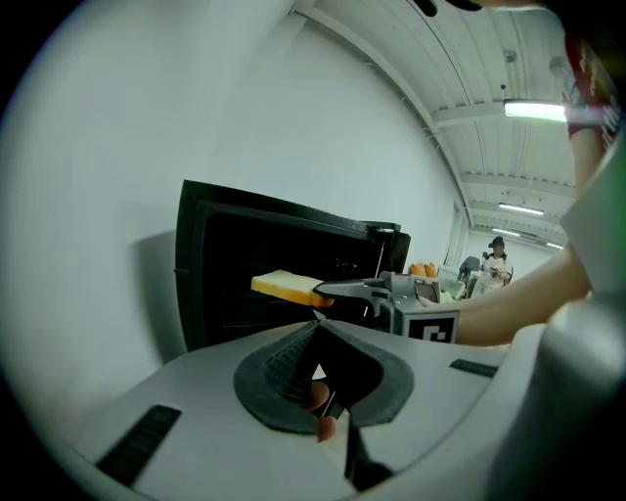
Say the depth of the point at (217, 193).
About 155 millimeters.

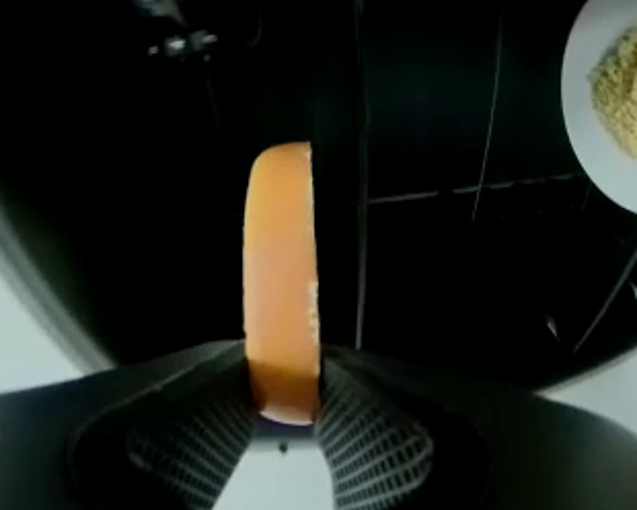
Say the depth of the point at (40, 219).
About 101 millimeters.

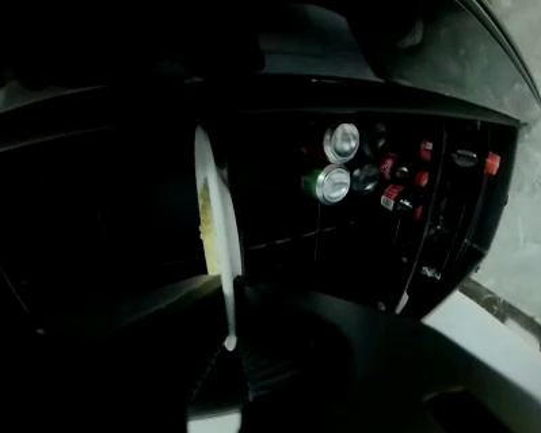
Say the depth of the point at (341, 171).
About 287 millimeters.

